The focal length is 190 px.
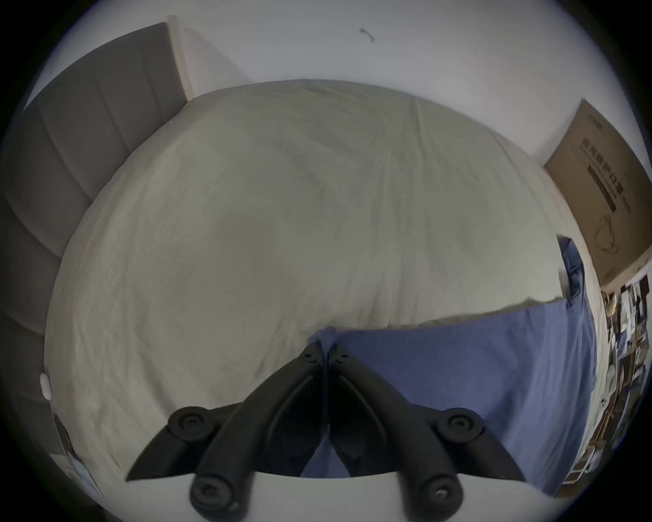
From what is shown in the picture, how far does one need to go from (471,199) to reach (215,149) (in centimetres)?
33.6

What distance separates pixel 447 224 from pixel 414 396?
154 millimetres

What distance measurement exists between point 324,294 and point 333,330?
0.024m

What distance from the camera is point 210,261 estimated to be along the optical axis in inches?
5.14

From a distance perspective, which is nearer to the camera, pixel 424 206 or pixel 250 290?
pixel 250 290

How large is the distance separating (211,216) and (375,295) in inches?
5.91

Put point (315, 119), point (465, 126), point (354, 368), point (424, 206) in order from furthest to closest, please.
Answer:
point (465, 126)
point (315, 119)
point (424, 206)
point (354, 368)

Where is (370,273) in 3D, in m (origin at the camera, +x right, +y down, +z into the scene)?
(0.032, 0.008, 0.135)

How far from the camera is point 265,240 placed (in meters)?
0.141

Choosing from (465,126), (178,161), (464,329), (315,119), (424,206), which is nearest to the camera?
(464,329)

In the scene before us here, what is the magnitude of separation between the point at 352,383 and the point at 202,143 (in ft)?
1.083

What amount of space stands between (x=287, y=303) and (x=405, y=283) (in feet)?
0.279

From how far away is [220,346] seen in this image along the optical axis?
0.104m

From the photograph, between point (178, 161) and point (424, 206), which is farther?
point (178, 161)

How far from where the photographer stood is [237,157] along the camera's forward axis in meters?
0.190

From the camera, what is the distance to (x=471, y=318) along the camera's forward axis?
0.408 ft

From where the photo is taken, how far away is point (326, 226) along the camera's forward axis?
0.494 ft

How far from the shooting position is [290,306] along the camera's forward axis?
0.121 metres

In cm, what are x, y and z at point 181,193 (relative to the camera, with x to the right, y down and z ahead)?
(-15.6, -7.4, 16.2)

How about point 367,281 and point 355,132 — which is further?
point 355,132

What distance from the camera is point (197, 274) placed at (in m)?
0.124

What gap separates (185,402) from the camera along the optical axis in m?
0.082

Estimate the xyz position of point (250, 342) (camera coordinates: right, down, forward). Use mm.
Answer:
(-47, 50, 108)
